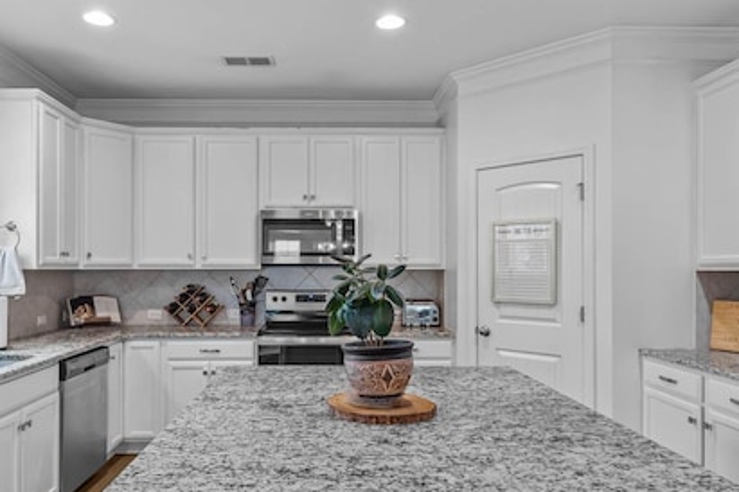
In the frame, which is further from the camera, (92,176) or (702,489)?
(92,176)

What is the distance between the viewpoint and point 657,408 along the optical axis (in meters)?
3.41

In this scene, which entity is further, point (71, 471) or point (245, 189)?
point (245, 189)

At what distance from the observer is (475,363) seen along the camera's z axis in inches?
160

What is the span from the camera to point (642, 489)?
1135mm

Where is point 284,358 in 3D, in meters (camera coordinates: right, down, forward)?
(-0.60, 0.80, 4.14)

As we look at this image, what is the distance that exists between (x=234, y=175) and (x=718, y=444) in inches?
132

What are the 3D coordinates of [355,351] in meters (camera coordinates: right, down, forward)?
(-0.04, 0.28, 1.55)

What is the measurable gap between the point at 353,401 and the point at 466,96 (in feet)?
9.95

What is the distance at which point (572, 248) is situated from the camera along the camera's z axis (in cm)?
379

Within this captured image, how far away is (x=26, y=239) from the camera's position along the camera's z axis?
3393 mm

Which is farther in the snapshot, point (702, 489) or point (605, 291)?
point (605, 291)

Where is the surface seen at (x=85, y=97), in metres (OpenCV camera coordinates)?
(-2.26, -1.18, 4.52)

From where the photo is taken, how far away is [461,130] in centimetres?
422

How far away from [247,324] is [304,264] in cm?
68

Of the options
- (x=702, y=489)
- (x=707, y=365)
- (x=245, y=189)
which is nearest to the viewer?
(x=702, y=489)

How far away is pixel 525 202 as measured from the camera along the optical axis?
396 cm

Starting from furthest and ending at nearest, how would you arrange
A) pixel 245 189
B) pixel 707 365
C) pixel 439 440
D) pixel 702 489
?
pixel 245 189 → pixel 707 365 → pixel 439 440 → pixel 702 489

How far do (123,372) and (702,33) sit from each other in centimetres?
411

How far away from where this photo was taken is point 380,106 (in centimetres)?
488

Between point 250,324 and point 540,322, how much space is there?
7.05ft

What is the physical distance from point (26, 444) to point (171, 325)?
1.93m

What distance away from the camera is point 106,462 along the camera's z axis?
378cm
